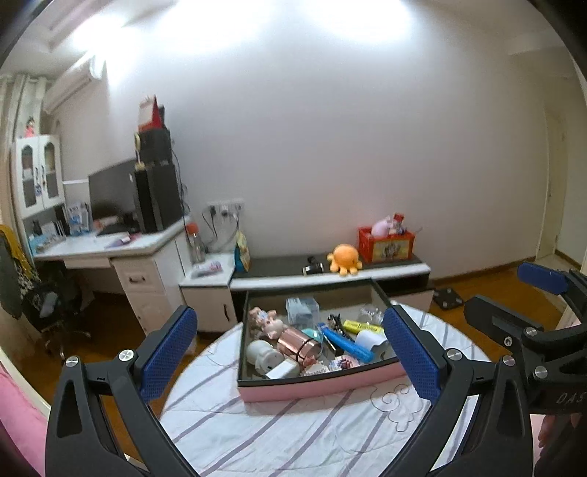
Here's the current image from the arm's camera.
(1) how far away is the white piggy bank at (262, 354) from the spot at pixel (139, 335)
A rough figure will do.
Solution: 154 cm
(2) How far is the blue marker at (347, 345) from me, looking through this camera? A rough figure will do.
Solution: 33 cm
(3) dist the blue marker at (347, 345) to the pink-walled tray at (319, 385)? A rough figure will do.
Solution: 8 cm
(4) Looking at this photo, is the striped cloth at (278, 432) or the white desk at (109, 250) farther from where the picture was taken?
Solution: the white desk
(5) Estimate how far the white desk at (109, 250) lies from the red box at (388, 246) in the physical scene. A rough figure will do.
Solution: 158 cm
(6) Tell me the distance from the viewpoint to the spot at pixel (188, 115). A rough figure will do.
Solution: 119 cm
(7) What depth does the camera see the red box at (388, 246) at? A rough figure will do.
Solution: 128 cm
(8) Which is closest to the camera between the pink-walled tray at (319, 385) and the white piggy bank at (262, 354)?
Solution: the pink-walled tray
